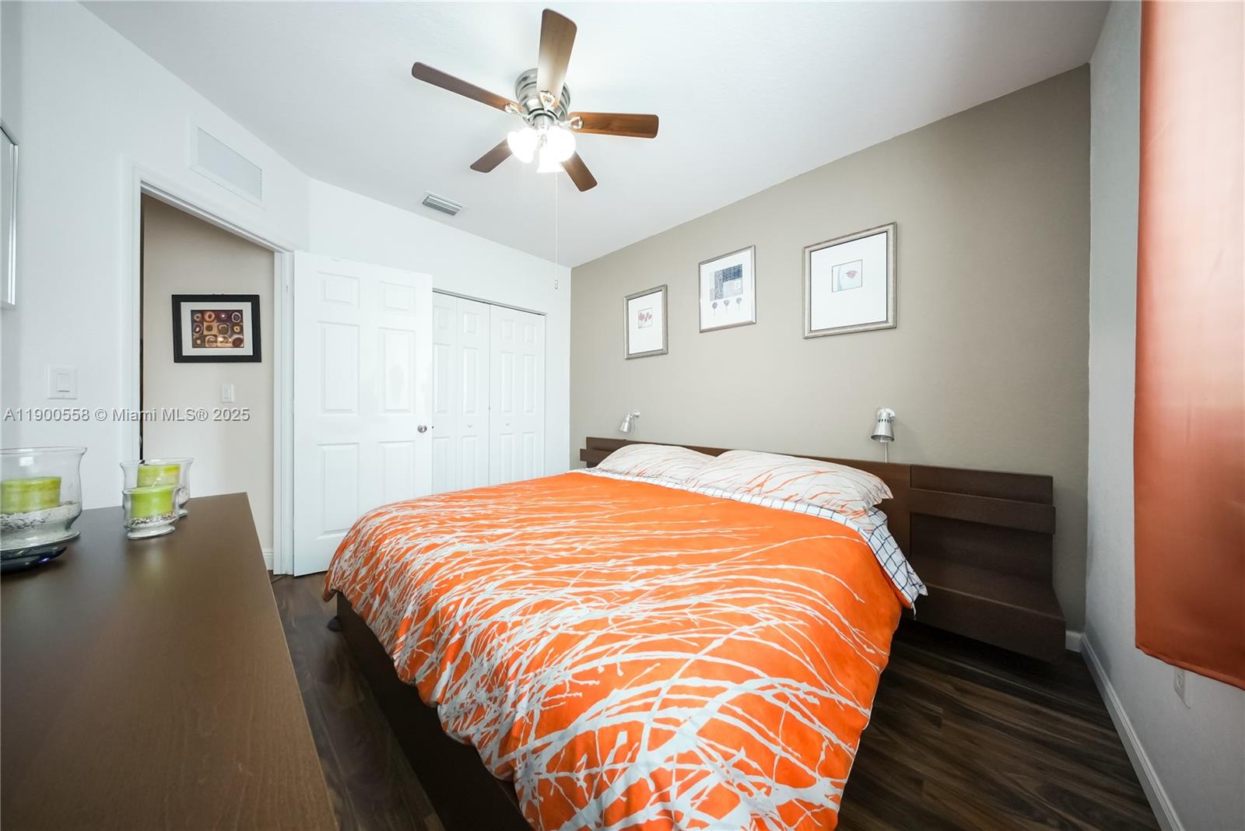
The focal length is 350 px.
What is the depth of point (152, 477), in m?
0.839
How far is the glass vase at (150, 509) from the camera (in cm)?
73.2
